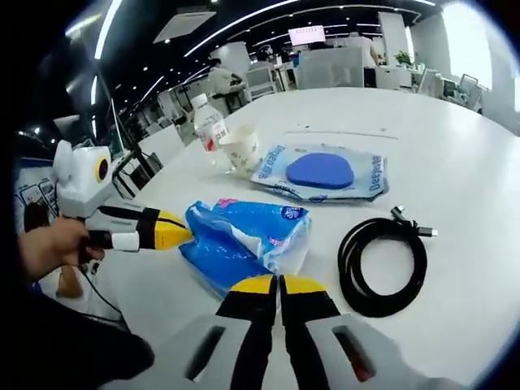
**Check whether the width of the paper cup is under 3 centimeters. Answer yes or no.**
No

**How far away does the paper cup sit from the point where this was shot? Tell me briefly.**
I'd estimate 27.7 centimeters.

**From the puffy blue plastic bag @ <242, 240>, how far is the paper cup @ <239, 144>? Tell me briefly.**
18.9 centimeters or so.

